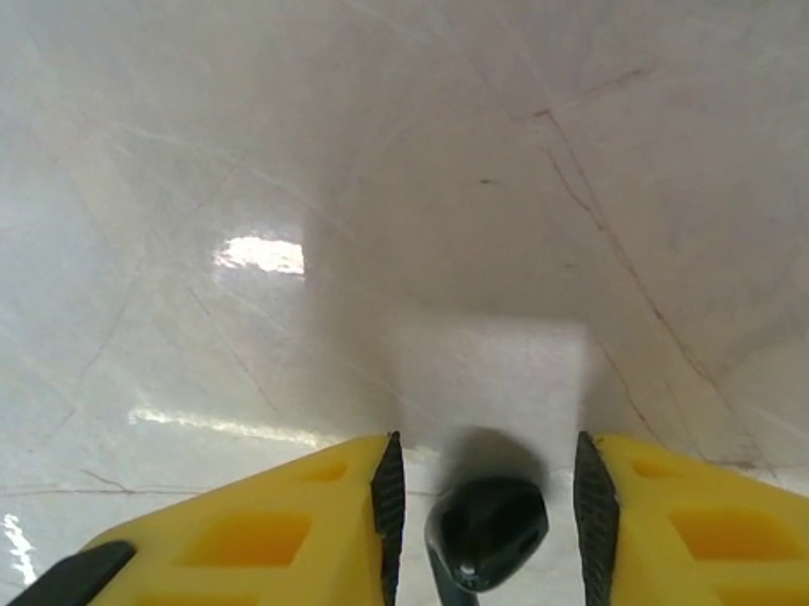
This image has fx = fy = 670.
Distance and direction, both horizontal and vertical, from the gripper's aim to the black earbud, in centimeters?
left 0.0 centimetres; down 0.6 centimetres

